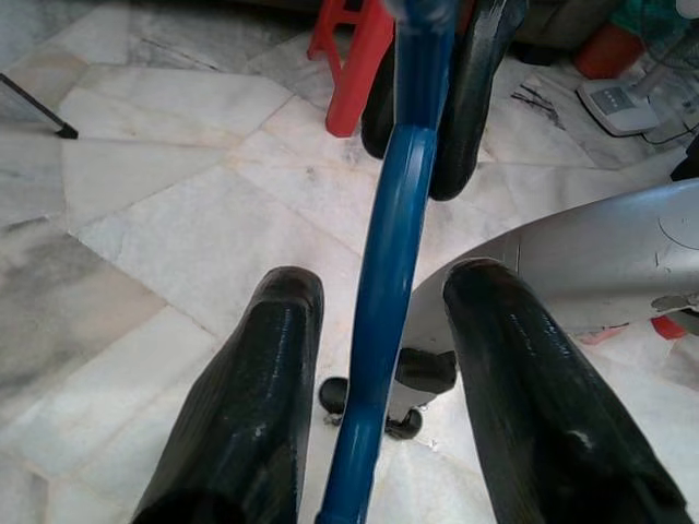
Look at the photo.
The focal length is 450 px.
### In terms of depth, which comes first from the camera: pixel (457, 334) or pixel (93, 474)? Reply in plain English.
Pixel (457, 334) is closer to the camera.

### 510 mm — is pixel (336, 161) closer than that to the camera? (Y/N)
N

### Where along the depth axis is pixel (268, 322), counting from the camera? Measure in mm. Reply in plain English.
82 mm, roughly.

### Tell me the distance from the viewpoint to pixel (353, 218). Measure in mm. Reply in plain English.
The camera is 1015 mm from pixel (353, 218).

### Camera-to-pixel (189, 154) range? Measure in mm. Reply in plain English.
Close to 986 mm.

